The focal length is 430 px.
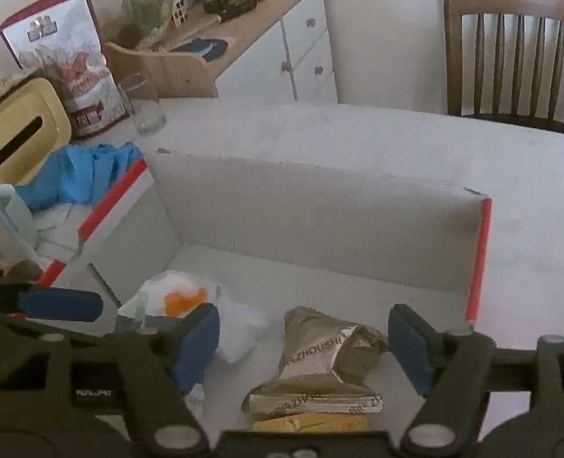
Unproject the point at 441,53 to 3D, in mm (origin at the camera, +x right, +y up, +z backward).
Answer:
(426, 472, -1034)

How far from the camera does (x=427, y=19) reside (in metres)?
0.981

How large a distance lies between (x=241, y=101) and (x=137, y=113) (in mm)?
151

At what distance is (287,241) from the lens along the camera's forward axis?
0.357 m

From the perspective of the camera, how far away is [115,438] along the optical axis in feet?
0.181

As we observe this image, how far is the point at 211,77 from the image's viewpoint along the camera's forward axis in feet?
2.071

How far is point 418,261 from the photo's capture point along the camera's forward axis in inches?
12.12

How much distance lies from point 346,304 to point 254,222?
100mm

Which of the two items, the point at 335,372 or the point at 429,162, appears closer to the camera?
the point at 335,372

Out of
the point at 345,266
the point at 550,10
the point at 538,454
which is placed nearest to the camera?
the point at 538,454

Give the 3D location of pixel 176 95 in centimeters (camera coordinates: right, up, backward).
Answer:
(-17.4, 21.7, -66.6)

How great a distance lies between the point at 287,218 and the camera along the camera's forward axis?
1.104ft

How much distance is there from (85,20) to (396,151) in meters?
0.460

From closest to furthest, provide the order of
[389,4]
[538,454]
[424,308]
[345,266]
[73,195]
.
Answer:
[538,454]
[424,308]
[345,266]
[73,195]
[389,4]

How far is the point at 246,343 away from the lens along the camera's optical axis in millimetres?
320

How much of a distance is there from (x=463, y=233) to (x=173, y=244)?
26.4cm

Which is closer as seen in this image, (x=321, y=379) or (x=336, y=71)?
(x=321, y=379)

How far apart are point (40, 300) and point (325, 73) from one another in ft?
3.429

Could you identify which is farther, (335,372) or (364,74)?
(364,74)

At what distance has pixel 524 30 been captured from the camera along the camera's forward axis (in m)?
0.843

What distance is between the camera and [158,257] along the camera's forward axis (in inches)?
15.29

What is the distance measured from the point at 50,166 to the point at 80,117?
4.88 inches

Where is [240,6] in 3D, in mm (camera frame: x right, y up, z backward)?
(-92, 469, -825)
